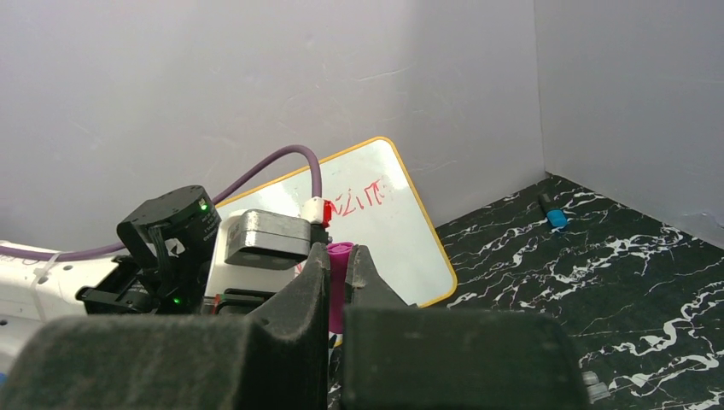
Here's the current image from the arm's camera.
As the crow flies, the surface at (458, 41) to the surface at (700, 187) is 440 mm.
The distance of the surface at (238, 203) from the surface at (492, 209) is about 498 mm.
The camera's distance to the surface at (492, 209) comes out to 766 mm.
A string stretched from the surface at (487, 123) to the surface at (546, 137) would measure 153 mm.
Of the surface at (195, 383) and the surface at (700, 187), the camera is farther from the surface at (700, 187).
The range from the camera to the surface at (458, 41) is 668 mm.
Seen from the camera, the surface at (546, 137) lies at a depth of 798 mm.
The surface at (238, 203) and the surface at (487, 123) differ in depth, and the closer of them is the surface at (238, 203).
